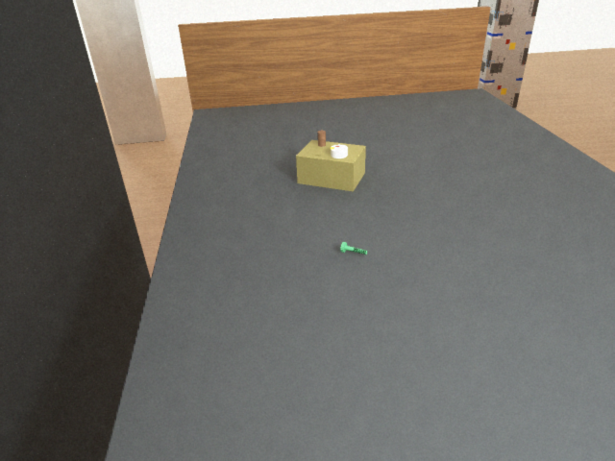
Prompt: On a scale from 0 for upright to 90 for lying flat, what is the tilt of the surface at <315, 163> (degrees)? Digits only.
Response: 1

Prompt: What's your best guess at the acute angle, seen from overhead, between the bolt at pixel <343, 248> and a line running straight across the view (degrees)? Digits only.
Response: 26

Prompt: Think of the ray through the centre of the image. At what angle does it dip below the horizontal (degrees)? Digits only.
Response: 33

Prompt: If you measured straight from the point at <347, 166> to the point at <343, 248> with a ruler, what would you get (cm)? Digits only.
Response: 19

